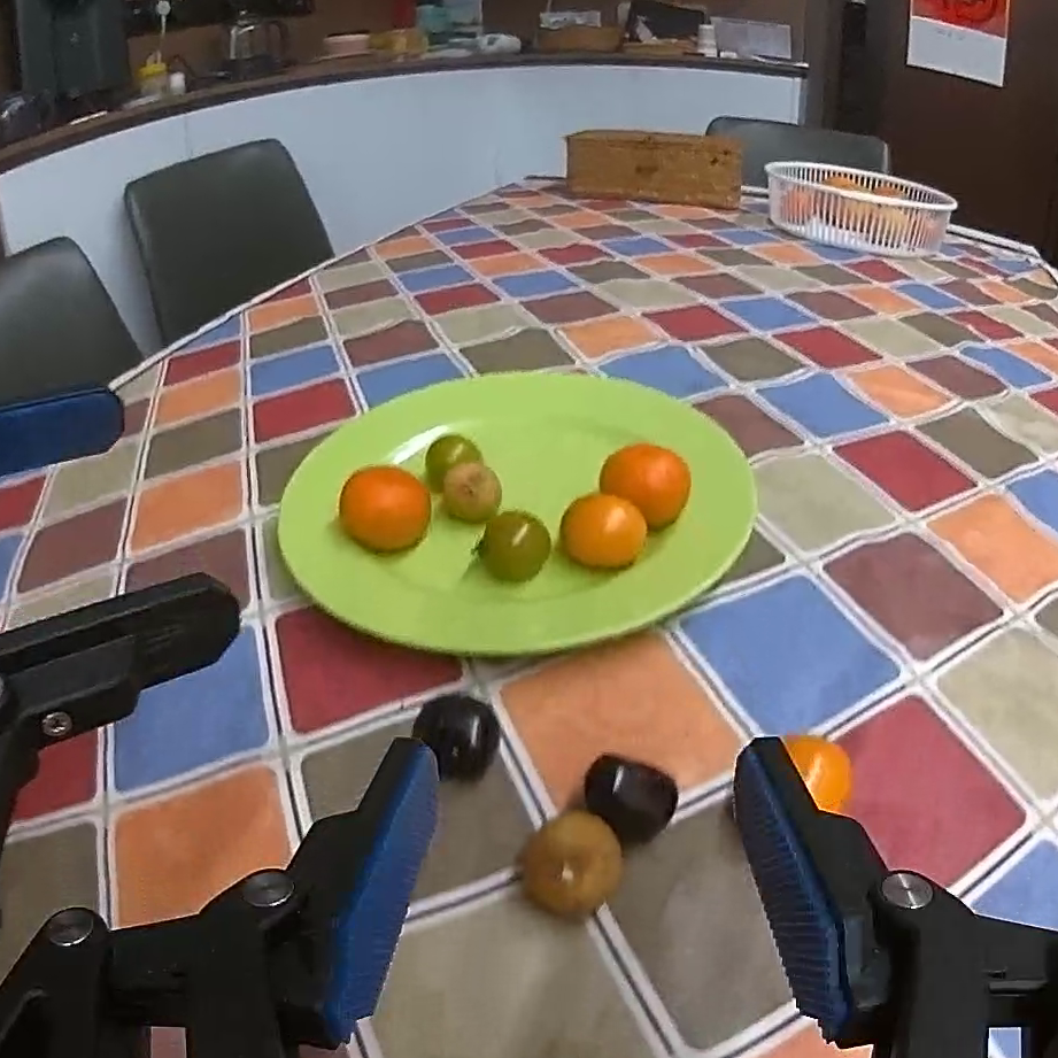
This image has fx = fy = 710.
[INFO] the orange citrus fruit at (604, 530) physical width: 3.4 centimetres.
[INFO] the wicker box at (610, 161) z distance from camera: 90.1 centimetres.
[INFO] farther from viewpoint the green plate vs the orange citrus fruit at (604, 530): The green plate.
